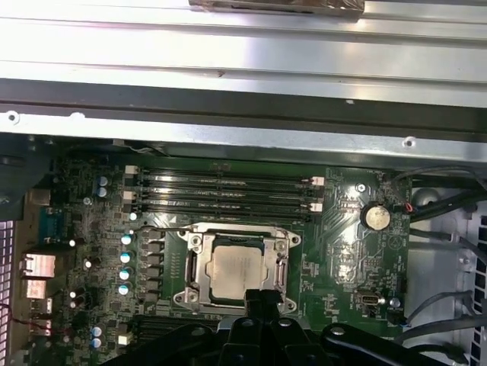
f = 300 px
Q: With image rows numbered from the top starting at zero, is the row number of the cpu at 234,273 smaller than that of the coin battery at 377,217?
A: no
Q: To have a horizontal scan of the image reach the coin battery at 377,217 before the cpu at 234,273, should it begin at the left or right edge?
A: right
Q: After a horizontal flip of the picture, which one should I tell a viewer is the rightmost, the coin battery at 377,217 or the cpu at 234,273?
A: the cpu
